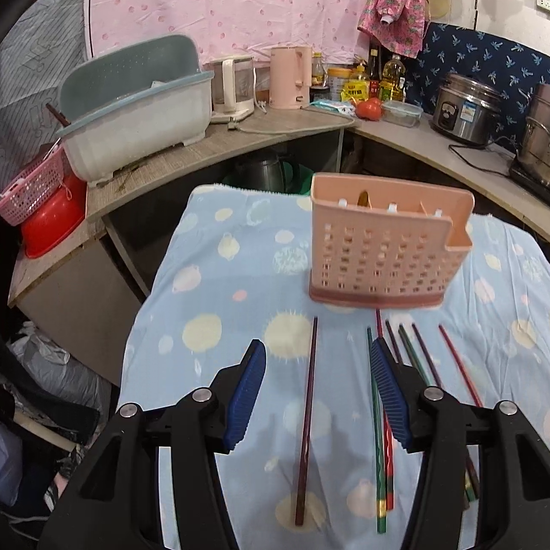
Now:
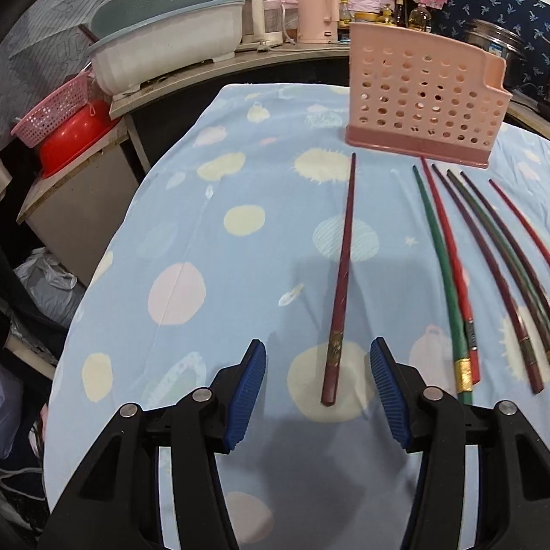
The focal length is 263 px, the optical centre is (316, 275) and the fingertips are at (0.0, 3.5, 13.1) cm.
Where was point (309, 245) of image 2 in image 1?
[280, 419]
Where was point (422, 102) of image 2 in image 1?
[381, 268]
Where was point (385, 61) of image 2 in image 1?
[346, 237]
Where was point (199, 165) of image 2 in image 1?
[183, 326]
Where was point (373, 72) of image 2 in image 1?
[333, 245]
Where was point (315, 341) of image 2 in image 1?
[289, 491]
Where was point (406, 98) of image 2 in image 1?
[365, 266]
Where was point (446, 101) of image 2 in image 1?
[404, 266]
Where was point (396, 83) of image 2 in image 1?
[356, 254]
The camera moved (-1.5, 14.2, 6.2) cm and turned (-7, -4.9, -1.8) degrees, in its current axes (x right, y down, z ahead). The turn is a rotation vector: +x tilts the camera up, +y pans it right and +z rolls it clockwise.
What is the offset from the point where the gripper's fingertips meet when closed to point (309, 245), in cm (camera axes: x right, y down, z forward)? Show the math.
Same point in image 1: (280, 419)
Lens distortion: too large to triangulate
Depth by eye ~ 18.6 cm
Right of the camera = (x - centre x) * depth / focal length = (309 - 316) * 18.6 / 263 = -0.5 cm
Down from the camera = (y - centre y) * depth / focal length = (245 - 275) * 18.6 / 263 = -2.1 cm
From the fingertips = (right, down, depth) - fingertips = (-0.5, -2.1, 18.6) - (0.0, 3.5, 13.1) = (-0.5, -5.6, 5.5) cm
Between the fingers? no
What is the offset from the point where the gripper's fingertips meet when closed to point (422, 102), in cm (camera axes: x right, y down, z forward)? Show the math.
Same point in image 1: (381, 268)
Lens distortion: too large to triangulate
Depth by eye ~ 21.3 cm
Right of the camera ~ 11.0 cm
Down from the camera ~ -17.9 cm
From the fingertips = (right, down, depth) - fingertips = (11.0, -17.9, 21.3) - (0.0, 3.5, 13.1) = (11.0, -21.4, 8.2) cm
Between the fingers? no
